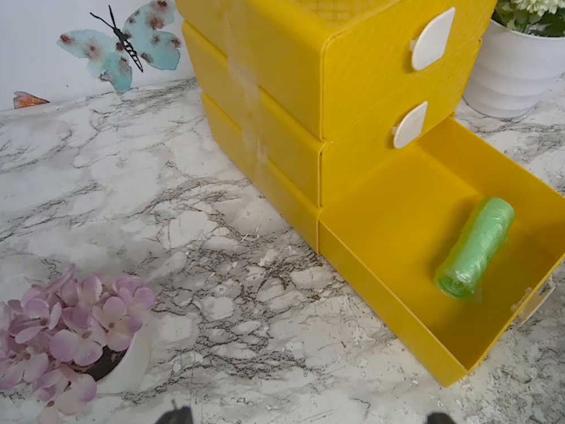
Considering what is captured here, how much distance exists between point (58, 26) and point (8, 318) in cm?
36.0

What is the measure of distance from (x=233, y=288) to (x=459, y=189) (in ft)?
0.862

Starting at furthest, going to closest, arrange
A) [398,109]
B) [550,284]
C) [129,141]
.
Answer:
1. [129,141]
2. [550,284]
3. [398,109]

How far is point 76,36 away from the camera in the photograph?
0.484 m

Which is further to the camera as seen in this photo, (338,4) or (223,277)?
(223,277)

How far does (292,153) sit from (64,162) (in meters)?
0.330

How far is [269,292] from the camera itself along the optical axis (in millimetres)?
367

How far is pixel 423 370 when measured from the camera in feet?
1.044

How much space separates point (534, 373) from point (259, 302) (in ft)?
0.802

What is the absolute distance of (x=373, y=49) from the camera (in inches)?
9.01

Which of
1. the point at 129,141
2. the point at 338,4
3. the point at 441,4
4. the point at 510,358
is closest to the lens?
the point at 338,4

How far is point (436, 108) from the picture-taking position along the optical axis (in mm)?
342

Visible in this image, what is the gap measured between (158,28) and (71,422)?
425 millimetres

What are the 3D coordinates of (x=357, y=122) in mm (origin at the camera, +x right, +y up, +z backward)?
(54, 59, -268)

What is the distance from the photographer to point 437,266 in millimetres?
365

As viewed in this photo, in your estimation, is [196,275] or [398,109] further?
[196,275]

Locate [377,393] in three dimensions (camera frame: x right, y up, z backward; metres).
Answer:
(0.080, -0.141, -0.311)

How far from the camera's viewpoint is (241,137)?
379 millimetres

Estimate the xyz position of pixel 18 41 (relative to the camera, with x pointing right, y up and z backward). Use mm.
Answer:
(-318, 193, -473)

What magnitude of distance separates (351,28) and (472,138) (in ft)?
0.750

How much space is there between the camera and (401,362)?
323 millimetres

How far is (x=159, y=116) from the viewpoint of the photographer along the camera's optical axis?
0.515 metres

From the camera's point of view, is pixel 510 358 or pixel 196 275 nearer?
pixel 510 358
